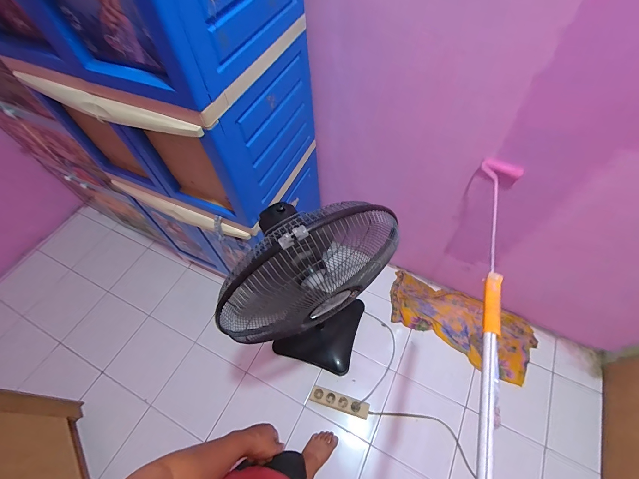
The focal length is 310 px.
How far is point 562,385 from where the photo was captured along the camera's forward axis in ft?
4.167

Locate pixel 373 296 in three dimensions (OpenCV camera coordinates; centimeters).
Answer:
(26.9, 28.5, 151.4)

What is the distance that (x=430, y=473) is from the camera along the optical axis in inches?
44.48

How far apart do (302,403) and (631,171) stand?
1344 mm

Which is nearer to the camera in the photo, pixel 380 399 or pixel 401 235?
pixel 380 399

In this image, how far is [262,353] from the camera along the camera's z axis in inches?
55.50

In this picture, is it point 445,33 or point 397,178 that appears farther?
point 397,178

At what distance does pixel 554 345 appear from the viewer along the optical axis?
1.370 metres

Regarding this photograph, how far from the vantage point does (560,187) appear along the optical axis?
0.915 meters

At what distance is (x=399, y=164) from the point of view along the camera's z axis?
1198mm

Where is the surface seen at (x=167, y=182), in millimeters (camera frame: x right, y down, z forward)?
(-494, -187, 994)

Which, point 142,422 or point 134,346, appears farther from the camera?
point 134,346

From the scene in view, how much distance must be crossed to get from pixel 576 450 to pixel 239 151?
1613 mm

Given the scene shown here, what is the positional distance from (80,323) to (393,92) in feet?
6.012

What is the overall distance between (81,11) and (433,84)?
0.857 m

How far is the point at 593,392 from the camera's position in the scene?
1.246 meters

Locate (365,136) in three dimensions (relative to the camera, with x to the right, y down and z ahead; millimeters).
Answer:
(176, -390, 1161)

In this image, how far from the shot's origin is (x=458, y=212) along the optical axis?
113.9 cm

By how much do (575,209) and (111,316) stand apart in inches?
81.17

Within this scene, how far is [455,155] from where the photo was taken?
1005mm

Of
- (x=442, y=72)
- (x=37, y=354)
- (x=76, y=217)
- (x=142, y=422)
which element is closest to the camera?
(x=442, y=72)

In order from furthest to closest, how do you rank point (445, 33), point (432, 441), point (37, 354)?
point (37, 354)
point (432, 441)
point (445, 33)

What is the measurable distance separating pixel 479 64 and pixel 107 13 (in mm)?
810
